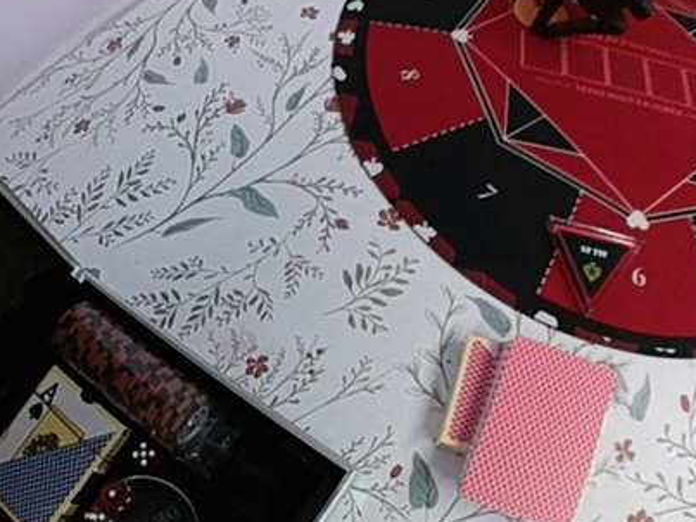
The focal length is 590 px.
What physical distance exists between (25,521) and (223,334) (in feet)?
0.55

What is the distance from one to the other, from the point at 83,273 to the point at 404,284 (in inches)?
7.81

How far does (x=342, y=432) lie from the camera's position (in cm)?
32.6

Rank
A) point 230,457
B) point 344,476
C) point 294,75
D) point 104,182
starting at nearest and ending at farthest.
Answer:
point 344,476 → point 230,457 → point 104,182 → point 294,75

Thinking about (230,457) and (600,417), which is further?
(230,457)

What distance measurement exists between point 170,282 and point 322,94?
180 mm

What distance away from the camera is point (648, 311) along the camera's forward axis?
350 millimetres

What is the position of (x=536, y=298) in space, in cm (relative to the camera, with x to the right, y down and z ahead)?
(11.8, 2.3, 35.6)

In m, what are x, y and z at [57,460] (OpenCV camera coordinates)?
(-0.164, 0.114, 0.293)

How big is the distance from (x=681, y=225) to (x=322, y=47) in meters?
0.30

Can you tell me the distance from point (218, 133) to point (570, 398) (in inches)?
11.74

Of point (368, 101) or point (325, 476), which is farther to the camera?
point (368, 101)

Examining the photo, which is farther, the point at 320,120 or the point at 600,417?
the point at 320,120

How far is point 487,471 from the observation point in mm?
283

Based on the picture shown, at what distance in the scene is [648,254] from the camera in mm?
367

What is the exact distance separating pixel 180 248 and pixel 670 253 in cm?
33.5

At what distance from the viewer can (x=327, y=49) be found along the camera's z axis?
45.2 cm

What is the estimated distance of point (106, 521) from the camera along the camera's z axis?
0.28 meters

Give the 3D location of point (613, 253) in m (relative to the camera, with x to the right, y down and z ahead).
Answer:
(0.178, -0.006, 0.368)

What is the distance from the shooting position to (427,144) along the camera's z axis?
407mm

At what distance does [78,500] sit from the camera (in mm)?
285

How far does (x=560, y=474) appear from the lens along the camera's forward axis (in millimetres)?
279

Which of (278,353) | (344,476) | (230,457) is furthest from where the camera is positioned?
(278,353)
